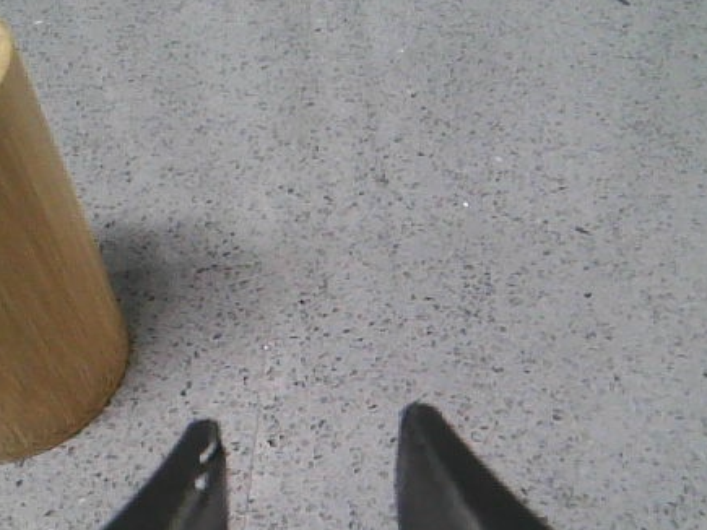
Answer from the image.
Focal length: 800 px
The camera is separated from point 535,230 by 330 mm.
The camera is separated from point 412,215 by 338 mm.
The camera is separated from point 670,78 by 391 mm.
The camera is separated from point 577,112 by 377 mm.
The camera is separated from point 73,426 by 270 mm.
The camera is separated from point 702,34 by 414 mm.
